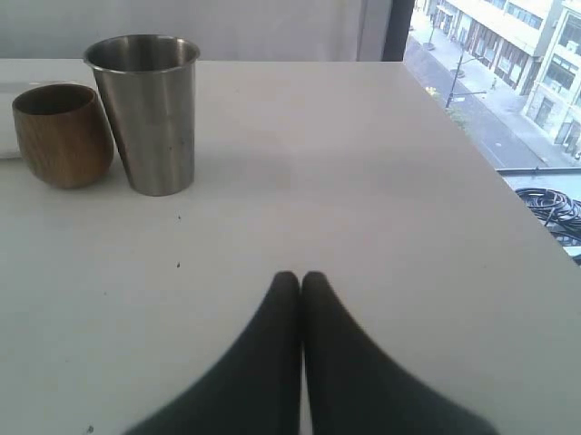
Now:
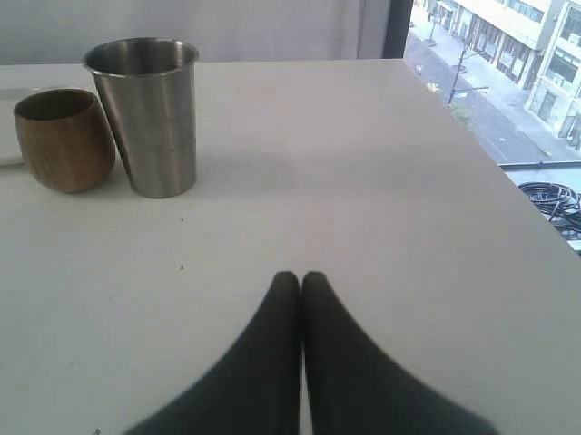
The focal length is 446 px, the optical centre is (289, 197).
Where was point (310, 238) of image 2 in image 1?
[308, 239]
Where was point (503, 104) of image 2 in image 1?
[500, 109]
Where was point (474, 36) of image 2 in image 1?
[473, 41]
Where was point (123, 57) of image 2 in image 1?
[124, 53]
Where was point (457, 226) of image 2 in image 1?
[454, 230]
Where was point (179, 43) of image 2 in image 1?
[180, 41]
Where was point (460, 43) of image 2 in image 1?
[459, 48]
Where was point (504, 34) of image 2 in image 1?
[502, 40]
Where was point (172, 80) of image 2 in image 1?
[172, 77]
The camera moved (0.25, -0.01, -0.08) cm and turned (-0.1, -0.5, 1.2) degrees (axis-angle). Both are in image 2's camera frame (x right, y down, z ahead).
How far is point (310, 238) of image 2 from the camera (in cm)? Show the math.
Same point in image 1: (308, 239)
Lens distortion: small
Without the rotation = (308, 239) rotated by (0.1, 0.5, -1.2) degrees = (313, 238)
Shift in x = 313 − 310 = 3 px, too small to triangulate
Depth by eye ≈ 38.1 cm
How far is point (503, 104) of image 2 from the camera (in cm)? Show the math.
Same point in image 1: (500, 109)
Lens distortion: small
Without the rotation = (500, 109) rotated by (0.1, 0.5, -1.2) degrees = (503, 103)
Shift in y = 103 − 104 = -1 px, too small to triangulate
Depth by eye ≈ 206.7 cm
